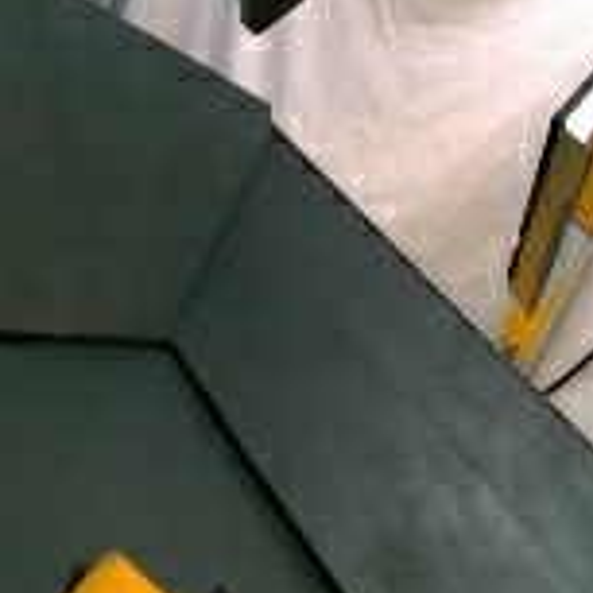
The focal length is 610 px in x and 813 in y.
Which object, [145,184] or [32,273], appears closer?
[32,273]

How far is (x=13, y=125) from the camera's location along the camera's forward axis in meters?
0.434

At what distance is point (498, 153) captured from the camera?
0.597 meters

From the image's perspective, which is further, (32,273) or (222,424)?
(222,424)

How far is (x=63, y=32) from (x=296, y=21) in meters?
0.394

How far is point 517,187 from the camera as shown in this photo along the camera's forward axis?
58.2cm

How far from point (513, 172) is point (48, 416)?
0.441 m

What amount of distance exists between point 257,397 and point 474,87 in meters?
0.353

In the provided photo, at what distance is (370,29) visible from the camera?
2.436 ft

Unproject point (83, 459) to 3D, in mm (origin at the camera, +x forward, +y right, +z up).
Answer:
(393, -131, -75)

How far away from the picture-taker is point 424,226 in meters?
0.637

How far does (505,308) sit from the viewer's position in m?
0.588

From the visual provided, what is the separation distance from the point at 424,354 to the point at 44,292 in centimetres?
29.4

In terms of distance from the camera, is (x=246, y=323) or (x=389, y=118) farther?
(x=389, y=118)

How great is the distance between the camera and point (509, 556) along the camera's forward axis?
0.423 m

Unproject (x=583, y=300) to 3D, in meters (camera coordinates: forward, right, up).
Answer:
(0.556, 0.273, -0.003)

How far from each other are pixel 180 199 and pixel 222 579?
0.262m

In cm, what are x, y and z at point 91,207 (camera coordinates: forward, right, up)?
(48.0, -15.7, 5.2)

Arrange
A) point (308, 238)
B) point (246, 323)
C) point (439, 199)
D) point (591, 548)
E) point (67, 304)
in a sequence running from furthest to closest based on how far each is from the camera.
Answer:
1. point (439, 199)
2. point (308, 238)
3. point (246, 323)
4. point (67, 304)
5. point (591, 548)

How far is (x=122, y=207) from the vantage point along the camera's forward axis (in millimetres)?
502

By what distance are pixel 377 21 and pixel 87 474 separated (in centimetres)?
53.9

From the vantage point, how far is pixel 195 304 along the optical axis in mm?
550

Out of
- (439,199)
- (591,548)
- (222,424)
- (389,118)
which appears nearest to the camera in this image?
(591,548)
